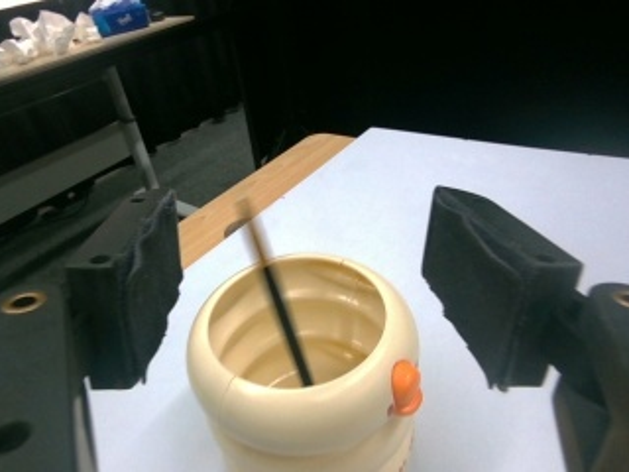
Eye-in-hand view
**Question:** Looking at this photo, is the cluttered bench located at (6,73) farther from the camera than the pot located at (301,394)? Yes or no?
**Answer:** Yes

**Question:** How far are the spot at (38,109) and the spot at (319,170) from each other?
**Answer:** Roughly 149.6 centimeters

**Question:** Camera distance of the spot at (478,443)?
**Answer:** Roughly 23.7 centimeters

**Question:** How far away does the spot at (348,197) sit from the point where this was shot?
**Answer:** Roughly 45.7 centimeters

